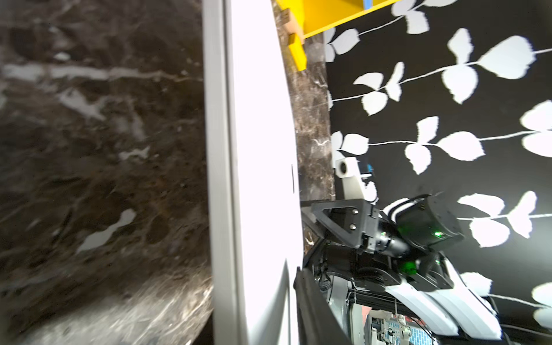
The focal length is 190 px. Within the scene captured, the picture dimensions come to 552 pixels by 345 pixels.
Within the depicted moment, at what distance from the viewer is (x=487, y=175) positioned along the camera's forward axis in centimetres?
57.2

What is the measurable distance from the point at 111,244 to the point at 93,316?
0.111 feet

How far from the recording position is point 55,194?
0.300ft

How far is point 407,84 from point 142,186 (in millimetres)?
784

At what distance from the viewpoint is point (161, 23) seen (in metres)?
0.143

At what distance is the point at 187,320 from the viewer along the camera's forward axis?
0.151m

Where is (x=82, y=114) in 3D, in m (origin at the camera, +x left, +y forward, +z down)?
(0.104, 0.101, -0.029)

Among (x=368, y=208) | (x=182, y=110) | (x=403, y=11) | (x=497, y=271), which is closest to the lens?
(x=182, y=110)

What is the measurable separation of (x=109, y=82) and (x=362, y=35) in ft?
2.680

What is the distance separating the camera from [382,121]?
68.4cm

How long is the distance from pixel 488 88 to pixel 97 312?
882mm

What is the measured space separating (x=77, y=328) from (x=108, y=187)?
0.218 ft

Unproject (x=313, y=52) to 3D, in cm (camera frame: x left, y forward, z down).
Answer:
(-10.2, 52.6, -30.6)

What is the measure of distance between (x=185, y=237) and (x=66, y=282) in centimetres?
6.7

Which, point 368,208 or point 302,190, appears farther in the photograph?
point 302,190

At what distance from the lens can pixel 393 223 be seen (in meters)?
0.321

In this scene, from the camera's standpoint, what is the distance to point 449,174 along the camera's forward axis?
0.610 m

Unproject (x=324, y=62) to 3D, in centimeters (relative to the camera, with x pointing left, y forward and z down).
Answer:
(-15.9, 64.0, -33.8)

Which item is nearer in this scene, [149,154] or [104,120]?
[104,120]

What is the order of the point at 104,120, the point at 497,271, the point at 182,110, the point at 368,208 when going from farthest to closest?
1. the point at 497,271
2. the point at 368,208
3. the point at 182,110
4. the point at 104,120

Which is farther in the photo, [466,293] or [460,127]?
[460,127]

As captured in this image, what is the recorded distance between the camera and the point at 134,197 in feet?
0.401

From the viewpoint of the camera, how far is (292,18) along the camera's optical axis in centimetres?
35.5
